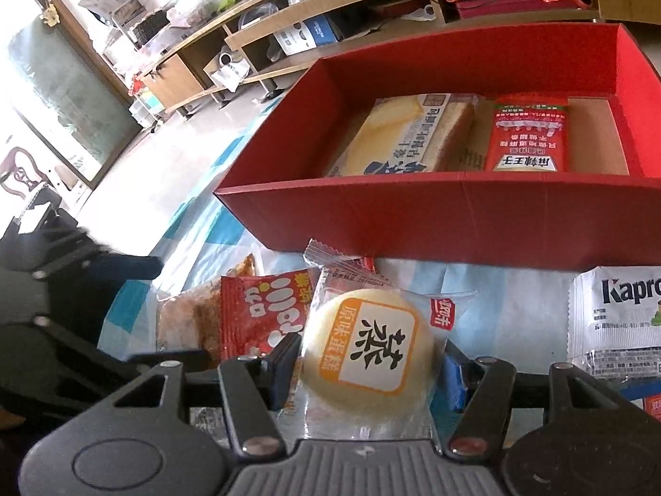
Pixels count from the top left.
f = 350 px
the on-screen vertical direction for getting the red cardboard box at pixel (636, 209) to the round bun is down
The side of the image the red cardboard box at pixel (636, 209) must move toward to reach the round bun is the left.
